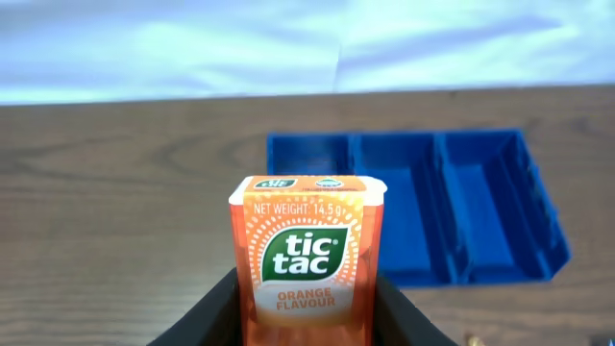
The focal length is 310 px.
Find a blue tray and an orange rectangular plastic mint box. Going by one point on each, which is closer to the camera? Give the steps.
Blue tray: at (452, 230), depth: about 32.4 cm
Orange rectangular plastic mint box: at (306, 216), depth: about 7.4 cm
Compare the depths: 7.4 < 32.4
Closer: orange rectangular plastic mint box
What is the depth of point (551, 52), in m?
0.414
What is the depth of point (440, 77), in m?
0.449
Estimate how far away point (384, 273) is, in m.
0.364
